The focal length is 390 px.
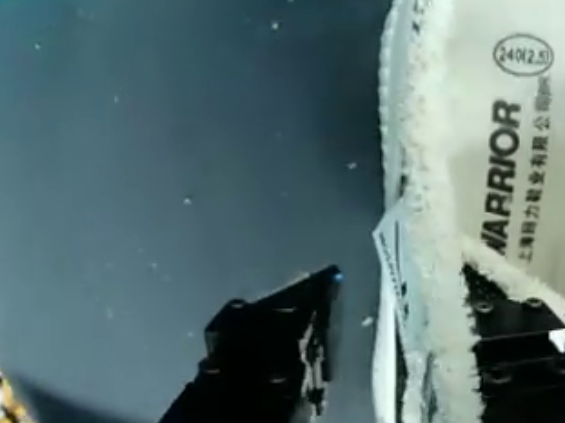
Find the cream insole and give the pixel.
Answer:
(558, 144)

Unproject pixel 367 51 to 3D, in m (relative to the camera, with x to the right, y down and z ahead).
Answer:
(0.028, -0.055, 0.123)

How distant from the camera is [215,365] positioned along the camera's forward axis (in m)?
0.078

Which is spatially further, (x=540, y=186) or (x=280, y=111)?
(x=280, y=111)

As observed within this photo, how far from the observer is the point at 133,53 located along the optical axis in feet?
0.479

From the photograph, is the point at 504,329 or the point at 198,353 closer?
the point at 504,329

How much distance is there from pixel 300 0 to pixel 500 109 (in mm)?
80

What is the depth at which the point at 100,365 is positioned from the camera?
0.211 meters

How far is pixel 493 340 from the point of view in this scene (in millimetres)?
66

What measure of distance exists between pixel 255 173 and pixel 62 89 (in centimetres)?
11.0

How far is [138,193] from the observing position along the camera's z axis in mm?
164

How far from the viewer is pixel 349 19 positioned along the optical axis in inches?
4.75

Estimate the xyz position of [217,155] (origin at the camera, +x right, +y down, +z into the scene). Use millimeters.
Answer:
(-26, -21, 148)

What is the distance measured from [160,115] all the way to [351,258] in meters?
0.095

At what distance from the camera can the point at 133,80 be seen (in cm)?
14.9

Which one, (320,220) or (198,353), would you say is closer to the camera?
(320,220)

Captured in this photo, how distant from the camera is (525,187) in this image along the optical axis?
98 millimetres

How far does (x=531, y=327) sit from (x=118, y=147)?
164 millimetres
